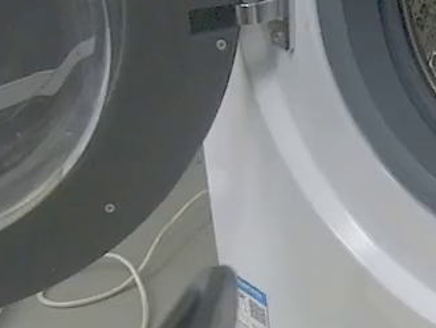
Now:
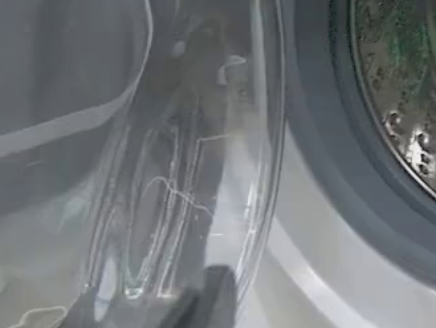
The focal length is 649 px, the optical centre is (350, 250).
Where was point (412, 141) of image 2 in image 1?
out of view
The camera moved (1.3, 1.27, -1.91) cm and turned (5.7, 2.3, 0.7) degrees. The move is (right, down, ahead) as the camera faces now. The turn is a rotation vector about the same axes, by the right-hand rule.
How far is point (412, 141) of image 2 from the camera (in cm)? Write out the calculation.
Same point in image 1: out of view, so can't triangulate
Estimated depth ≈ 61.4 cm
